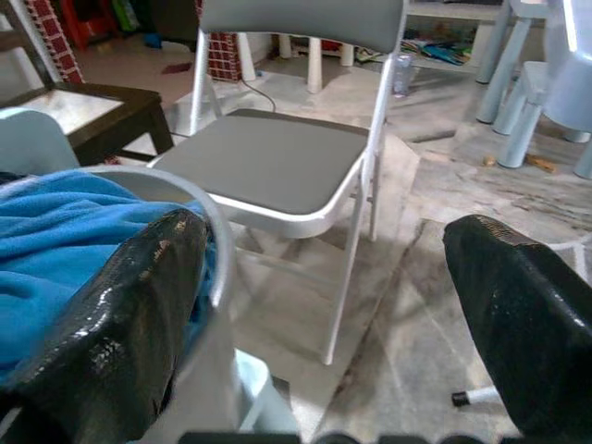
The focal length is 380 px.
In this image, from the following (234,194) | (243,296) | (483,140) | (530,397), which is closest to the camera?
(530,397)

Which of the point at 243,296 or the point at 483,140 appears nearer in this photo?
the point at 243,296

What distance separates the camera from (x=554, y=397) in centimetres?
6.3

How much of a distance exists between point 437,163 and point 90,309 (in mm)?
1377

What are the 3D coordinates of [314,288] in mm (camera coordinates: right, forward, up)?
(46, 974, -181)

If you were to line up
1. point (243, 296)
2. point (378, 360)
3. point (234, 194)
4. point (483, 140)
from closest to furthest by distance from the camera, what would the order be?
point (234, 194) < point (378, 360) < point (243, 296) < point (483, 140)

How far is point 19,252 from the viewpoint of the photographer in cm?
18.5

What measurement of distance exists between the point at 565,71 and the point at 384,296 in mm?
745

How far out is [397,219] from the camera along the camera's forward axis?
44.38 inches

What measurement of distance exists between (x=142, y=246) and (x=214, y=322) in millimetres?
194

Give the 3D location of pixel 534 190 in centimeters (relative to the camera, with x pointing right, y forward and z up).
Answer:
(75.3, 118.2, 8.9)

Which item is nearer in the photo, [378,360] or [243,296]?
[378,360]

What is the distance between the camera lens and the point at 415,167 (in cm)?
130.5

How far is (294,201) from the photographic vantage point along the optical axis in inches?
23.99

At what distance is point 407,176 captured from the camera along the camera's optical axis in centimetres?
127.4

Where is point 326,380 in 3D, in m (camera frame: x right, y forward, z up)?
(0.064, 0.806, -0.350)

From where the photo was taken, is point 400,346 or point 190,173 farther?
point 400,346

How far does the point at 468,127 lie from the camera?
147.6 cm

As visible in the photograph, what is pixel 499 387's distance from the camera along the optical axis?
0.254ft

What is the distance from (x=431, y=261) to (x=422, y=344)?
246 millimetres

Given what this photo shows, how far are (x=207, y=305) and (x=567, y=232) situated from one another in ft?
3.729

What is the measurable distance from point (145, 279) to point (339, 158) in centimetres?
67.4

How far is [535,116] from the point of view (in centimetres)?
117.6
